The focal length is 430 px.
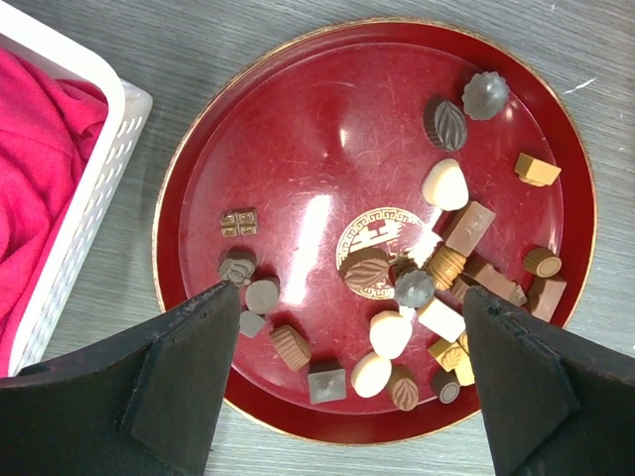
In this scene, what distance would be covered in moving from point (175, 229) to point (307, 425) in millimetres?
177

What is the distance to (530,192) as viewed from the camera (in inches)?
11.81

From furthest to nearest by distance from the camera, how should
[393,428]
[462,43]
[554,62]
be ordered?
[393,428] > [554,62] > [462,43]

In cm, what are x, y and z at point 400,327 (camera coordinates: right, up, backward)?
(6.0, -6.5, -30.5)

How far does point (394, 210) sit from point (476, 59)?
0.360 ft

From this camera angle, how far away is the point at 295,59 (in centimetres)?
25.7

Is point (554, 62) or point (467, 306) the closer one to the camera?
point (467, 306)

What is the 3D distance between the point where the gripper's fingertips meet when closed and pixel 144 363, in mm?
76

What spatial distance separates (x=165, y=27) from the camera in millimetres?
255

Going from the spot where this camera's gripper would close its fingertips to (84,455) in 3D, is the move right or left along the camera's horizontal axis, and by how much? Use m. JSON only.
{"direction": "left", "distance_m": 0.048}

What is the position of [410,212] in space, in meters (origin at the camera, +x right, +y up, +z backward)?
(0.066, 0.018, -0.297)

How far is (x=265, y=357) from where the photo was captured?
32.4 centimetres

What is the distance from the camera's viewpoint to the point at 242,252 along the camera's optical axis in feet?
0.964

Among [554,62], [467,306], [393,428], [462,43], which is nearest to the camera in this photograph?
[467,306]

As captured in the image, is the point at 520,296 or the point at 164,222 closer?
the point at 164,222

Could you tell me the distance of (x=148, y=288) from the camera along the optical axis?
30.4 centimetres

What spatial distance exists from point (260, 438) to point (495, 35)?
34.8 cm

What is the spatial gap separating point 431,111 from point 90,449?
254mm

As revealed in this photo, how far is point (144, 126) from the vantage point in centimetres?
27.1

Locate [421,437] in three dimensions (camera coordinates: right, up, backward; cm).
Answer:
(8.3, -15.9, -33.2)

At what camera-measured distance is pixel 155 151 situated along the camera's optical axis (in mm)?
276

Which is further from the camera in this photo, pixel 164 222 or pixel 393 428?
pixel 393 428

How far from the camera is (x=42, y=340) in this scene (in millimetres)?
285

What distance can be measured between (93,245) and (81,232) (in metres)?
0.052

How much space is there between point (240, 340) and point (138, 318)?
0.236 ft

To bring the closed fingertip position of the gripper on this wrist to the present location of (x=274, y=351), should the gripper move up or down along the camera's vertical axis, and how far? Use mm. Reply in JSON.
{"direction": "down", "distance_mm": 66}

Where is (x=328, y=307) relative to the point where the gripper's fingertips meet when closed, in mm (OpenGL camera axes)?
(-2, -33, -167)
